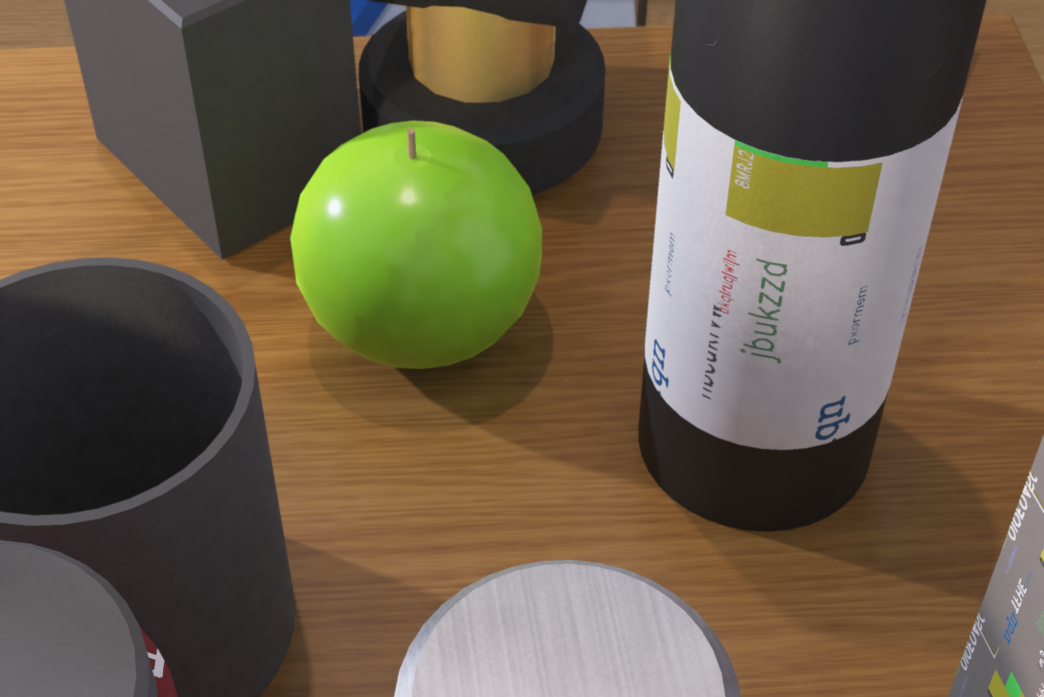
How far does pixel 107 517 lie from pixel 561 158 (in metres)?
0.28

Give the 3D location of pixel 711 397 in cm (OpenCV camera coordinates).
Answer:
(5.5, 1.4, 47.6)

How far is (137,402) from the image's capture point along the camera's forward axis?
47.9 cm

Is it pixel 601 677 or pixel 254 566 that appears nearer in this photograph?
pixel 601 677

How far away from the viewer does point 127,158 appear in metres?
0.62

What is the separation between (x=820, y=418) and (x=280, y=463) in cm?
17.4

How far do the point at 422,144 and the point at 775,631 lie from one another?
0.19m

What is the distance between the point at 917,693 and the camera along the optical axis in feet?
1.55

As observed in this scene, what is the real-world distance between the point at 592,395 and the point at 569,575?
0.616 ft

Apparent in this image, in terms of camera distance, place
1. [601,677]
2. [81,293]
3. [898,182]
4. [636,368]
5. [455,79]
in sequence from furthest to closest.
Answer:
[455,79]
[636,368]
[81,293]
[898,182]
[601,677]

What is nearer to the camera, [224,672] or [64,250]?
[224,672]

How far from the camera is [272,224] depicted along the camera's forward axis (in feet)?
1.96

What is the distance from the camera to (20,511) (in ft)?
1.59

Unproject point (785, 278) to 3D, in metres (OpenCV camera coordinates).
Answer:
(0.069, -0.018, 0.432)

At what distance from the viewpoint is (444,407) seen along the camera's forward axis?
0.55m

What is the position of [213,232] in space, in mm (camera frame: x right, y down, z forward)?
(-110, -41, 584)

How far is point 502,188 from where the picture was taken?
520 mm

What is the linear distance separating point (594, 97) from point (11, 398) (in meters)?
0.25

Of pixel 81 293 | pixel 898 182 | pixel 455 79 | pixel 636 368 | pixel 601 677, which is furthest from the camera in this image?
pixel 455 79

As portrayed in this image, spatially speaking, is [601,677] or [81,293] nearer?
[601,677]

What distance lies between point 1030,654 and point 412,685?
14.0 centimetres

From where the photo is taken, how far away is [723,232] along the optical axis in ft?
1.41

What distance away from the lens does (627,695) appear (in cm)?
34.5
